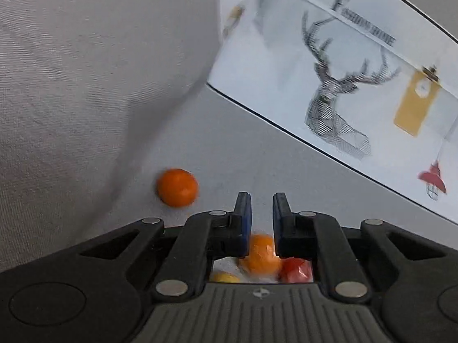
Suppose the small orange @ [176, 187] gets towed away from the orange fruit @ [260, 257]. Which side of the small orange @ [176, 187] is at the back, left or right? Return JSON.
Answer:
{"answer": "right"}
If sunlight bounced off a mirror at the orange fruit @ [260, 257] and landed on the small orange @ [176, 187], which way in the frame would the reflected light travel, left or right? Return JSON.
Answer:
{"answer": "left"}
Calling sorted(objects, key=lambda o: o.y) on pixel coordinates with y pointing down, which is first, the orange fruit @ [260, 257] or the small orange @ [176, 187]? Return JSON.
Answer:
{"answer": "the small orange"}
